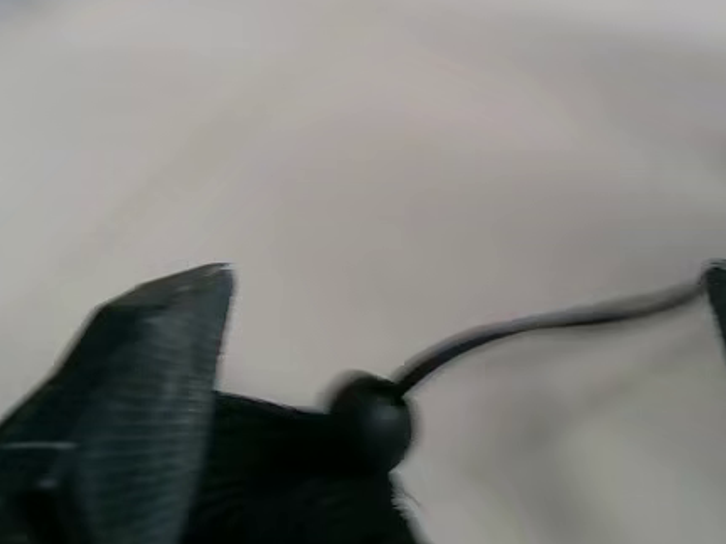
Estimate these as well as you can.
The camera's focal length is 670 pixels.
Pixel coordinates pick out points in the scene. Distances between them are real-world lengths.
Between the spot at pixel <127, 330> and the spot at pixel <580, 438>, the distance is 105 mm.
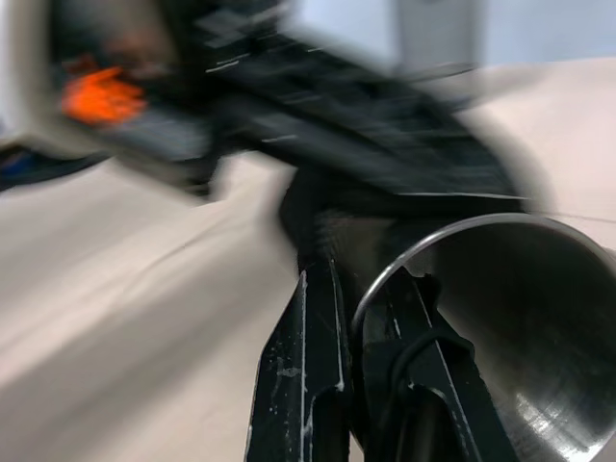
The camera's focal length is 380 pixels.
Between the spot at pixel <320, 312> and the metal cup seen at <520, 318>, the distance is 54 mm.
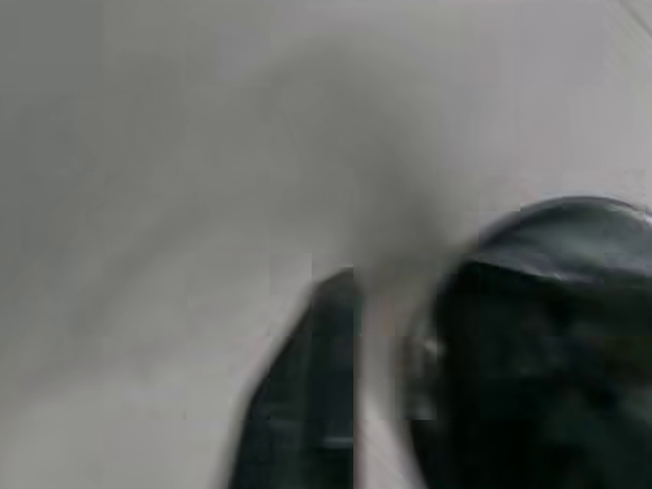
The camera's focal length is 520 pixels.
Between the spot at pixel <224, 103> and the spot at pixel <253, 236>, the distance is 42 mm.
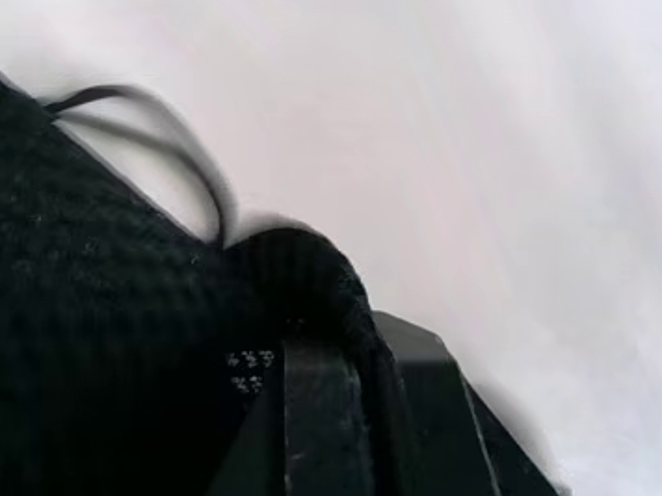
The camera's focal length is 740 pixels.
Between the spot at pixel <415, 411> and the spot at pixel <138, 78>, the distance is 131 mm.
